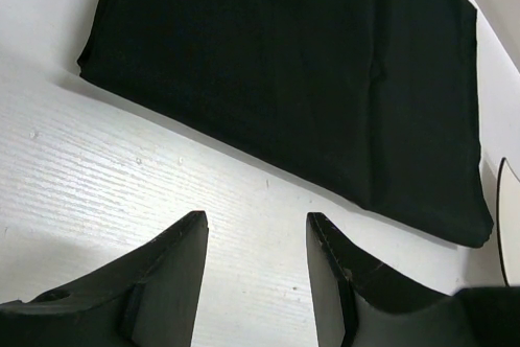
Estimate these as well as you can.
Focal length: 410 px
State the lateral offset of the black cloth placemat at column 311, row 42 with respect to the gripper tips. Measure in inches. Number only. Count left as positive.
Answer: -1.2
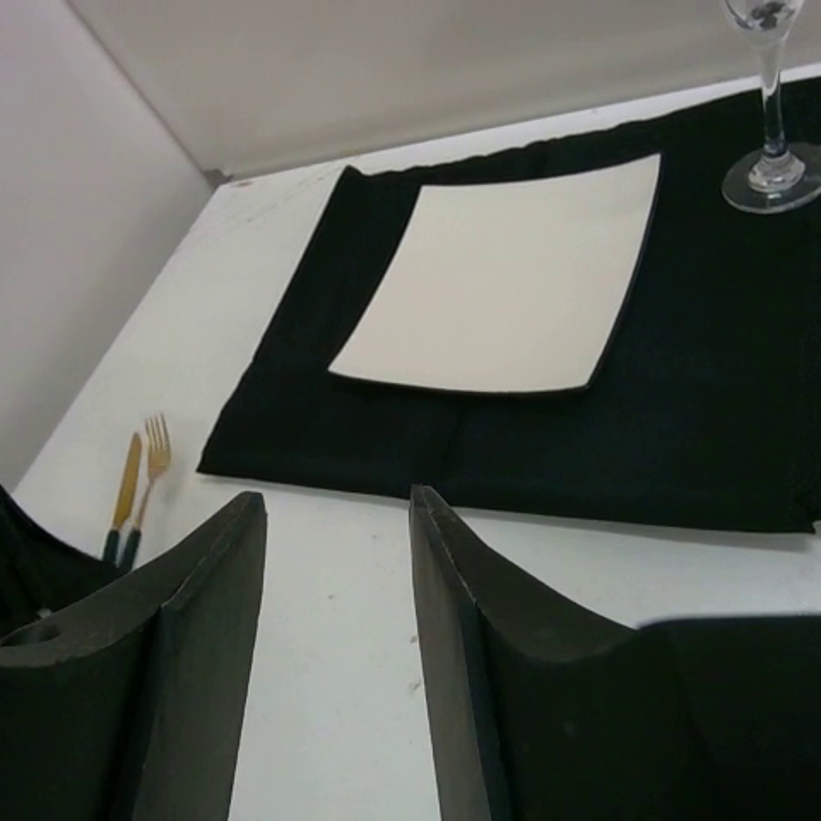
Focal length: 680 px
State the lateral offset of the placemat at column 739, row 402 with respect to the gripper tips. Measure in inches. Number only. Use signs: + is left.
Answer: -8.3
